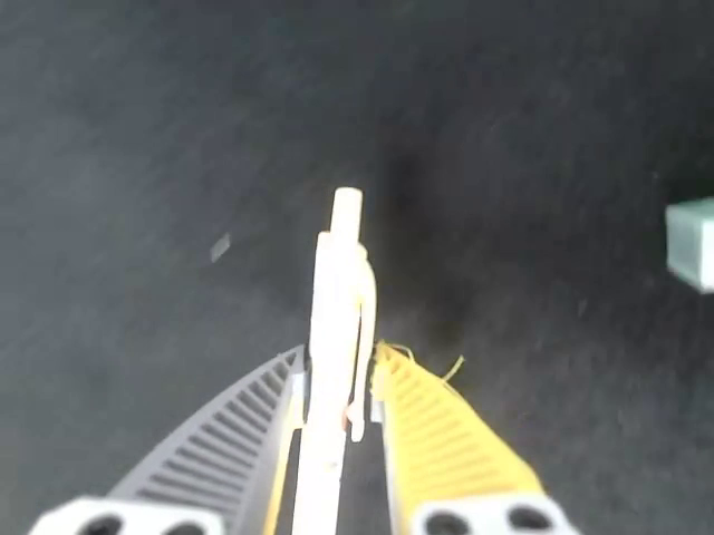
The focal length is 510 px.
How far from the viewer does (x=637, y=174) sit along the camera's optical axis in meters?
0.120

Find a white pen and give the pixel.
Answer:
(335, 290)

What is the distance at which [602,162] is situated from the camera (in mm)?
119

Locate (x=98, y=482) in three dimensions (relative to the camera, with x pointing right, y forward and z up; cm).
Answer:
(-8.6, 17.8, -7.7)

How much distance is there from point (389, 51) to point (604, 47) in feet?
0.151

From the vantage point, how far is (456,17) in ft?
0.364

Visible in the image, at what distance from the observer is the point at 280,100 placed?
0.123 metres

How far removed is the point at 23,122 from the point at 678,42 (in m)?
0.157

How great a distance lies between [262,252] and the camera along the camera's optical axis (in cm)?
13.9

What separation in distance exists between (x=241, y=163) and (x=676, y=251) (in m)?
0.110

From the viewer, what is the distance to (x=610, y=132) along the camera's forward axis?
11.6 centimetres

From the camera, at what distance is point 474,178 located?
0.124 metres

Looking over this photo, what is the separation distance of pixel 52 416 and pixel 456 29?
169mm

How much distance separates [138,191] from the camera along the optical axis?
0.136 m

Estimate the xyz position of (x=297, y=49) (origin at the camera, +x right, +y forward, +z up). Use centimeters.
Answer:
(-1.1, 11.8, 5.0)
